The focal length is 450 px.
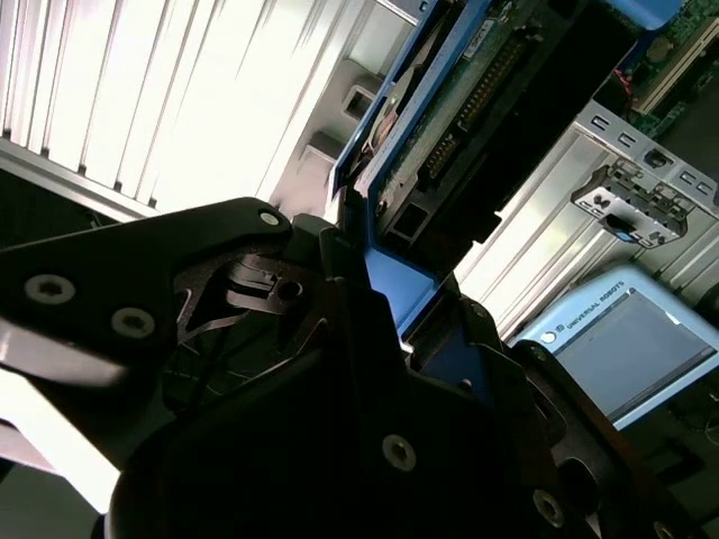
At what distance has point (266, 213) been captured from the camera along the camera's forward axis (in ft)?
0.36

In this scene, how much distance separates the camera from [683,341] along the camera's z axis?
54.3cm

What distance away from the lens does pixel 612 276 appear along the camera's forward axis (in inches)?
19.33

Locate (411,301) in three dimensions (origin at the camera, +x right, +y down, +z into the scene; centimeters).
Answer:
(1.7, 1.1, 13.7)

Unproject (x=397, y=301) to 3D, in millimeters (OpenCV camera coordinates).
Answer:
(12, 11, 138)

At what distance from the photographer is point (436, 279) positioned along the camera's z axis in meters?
0.14

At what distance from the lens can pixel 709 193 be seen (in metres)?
0.29

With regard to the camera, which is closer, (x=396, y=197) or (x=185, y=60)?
(x=396, y=197)

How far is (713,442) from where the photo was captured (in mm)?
1788

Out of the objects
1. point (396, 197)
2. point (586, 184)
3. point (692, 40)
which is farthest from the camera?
point (692, 40)

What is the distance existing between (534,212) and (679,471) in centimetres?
214.5

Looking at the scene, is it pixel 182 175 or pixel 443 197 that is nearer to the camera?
pixel 443 197

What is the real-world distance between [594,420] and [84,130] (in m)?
0.52

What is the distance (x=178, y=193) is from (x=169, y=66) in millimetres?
131

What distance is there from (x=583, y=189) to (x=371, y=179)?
0.834 ft

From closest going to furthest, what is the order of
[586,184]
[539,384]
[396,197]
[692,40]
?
1. [539,384]
2. [396,197]
3. [586,184]
4. [692,40]

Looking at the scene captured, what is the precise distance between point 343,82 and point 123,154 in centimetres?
24.7

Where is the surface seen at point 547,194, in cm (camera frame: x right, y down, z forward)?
(20.5, -7.8, 47.9)

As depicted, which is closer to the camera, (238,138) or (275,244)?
(275,244)

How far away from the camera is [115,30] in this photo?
0.41 m

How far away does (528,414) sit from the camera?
0.09 meters

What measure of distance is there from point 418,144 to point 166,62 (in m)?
0.38

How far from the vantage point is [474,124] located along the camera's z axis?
0.392ft
